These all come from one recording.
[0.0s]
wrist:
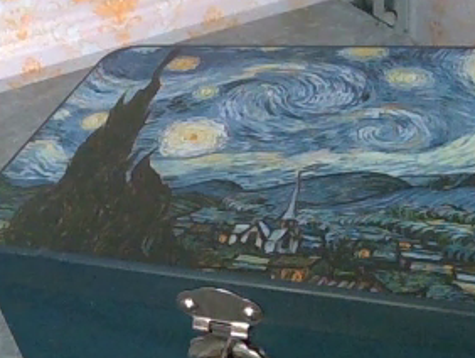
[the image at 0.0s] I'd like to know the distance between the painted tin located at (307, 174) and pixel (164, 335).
61 mm
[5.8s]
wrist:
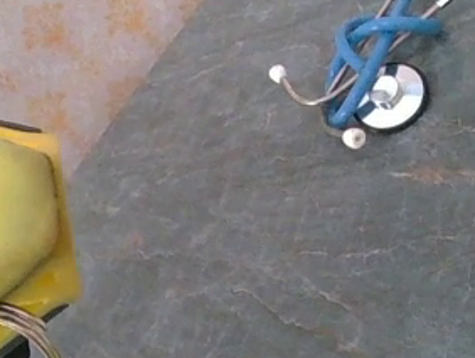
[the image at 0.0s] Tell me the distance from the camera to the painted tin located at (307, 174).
192 mm
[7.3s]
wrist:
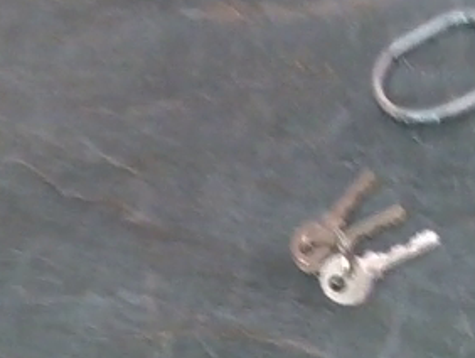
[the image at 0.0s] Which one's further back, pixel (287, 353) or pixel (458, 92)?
pixel (458, 92)
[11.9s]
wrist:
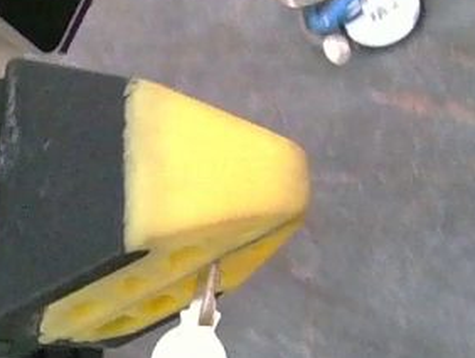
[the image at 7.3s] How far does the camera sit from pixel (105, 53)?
326 mm
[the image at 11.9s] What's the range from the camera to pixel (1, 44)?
185 mm
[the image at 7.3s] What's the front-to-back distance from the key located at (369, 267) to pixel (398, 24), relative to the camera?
35 mm
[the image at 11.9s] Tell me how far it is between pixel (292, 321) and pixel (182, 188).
195 mm
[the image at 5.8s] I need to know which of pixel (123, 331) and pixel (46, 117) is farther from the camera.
pixel (46, 117)
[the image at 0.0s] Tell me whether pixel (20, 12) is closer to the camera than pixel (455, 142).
no
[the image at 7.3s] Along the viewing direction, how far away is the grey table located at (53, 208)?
297 mm
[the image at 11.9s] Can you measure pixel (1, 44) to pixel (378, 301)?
190 mm
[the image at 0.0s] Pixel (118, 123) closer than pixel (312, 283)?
no
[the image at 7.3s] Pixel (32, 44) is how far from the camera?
357 mm
